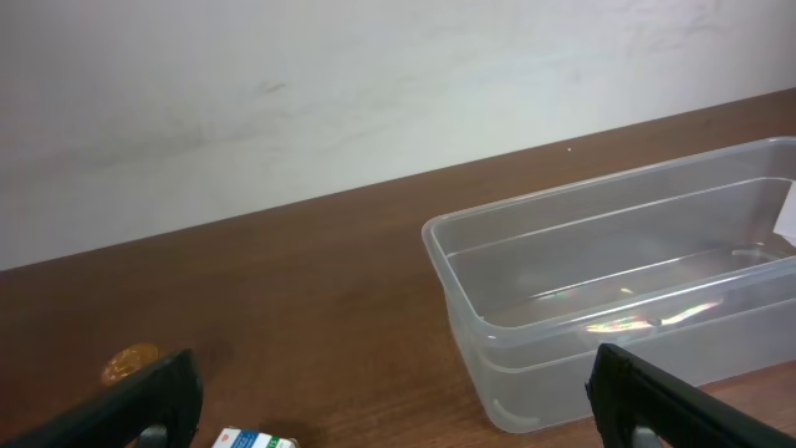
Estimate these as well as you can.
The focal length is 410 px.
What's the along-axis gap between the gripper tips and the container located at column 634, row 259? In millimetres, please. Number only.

217

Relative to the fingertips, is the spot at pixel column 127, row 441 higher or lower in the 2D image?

lower

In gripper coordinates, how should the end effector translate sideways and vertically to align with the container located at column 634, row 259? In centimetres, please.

right: 19.5, then down: 10.0

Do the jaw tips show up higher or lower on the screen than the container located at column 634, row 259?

lower

